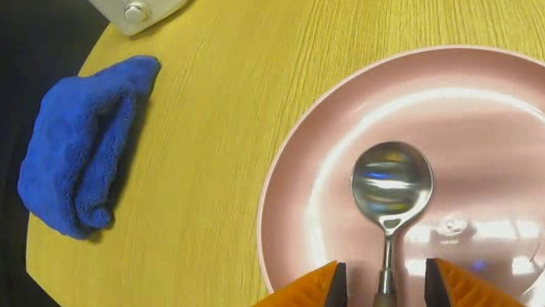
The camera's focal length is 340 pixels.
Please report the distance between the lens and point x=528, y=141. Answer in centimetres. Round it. Approx. 14 cm
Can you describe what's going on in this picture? A metal spoon lies on a shiny pink plate, with the orange and black tips of a gripper on either side of its handle. A folded blue cloth sits near the edge of the light wooden table on the left. Part of a whitish object with a round silvery detail shows at the top.
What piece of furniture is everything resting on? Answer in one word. table
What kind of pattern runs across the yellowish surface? fine wood grain lines
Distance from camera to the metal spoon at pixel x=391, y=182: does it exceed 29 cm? Nope
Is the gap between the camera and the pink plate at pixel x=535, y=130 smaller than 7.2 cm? Nope
